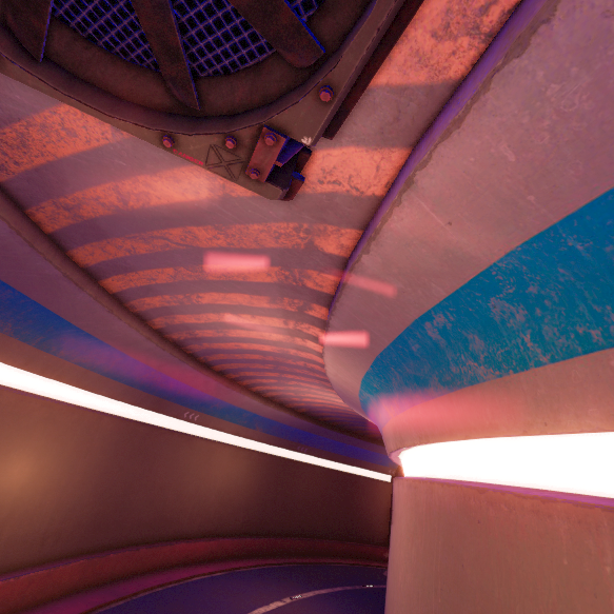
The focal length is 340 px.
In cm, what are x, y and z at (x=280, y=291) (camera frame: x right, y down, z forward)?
(-80, -48, 1012)

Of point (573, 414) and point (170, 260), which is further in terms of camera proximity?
point (170, 260)

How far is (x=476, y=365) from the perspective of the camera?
591 cm

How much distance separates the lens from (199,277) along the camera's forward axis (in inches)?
420

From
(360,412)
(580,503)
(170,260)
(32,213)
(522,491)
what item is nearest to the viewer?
(580,503)

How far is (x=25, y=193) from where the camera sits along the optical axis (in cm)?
756

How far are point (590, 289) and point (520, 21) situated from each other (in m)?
2.85

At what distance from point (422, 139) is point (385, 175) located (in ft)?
2.79

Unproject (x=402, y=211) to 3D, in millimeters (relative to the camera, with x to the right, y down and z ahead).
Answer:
(1384, -1391, 4924)

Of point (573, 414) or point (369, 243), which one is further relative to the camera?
point (369, 243)

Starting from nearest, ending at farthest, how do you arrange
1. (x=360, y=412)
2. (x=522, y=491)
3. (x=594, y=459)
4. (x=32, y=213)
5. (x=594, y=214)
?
1. (x=594, y=214)
2. (x=594, y=459)
3. (x=522, y=491)
4. (x=32, y=213)
5. (x=360, y=412)

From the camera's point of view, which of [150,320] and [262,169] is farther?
[150,320]

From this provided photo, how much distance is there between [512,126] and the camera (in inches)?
135

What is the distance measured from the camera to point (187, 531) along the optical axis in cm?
2297

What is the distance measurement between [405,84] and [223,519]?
2994cm

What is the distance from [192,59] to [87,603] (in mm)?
20934

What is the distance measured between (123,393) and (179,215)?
1327cm

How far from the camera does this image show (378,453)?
125ft

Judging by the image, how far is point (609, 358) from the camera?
396 cm

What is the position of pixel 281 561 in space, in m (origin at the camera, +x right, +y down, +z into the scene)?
(-2.09, 20.81, 27.52)

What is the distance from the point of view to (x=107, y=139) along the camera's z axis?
614cm

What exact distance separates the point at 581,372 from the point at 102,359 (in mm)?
16783

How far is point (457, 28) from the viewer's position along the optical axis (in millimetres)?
3470
